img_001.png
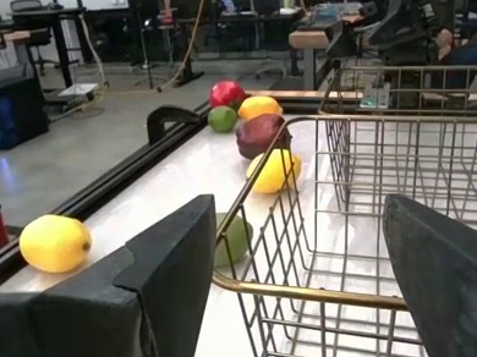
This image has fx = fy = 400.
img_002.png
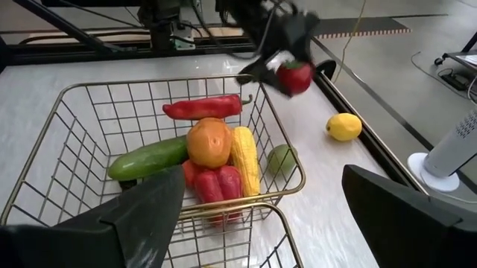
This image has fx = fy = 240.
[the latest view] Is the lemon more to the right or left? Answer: right
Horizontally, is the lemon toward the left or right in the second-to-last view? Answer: left
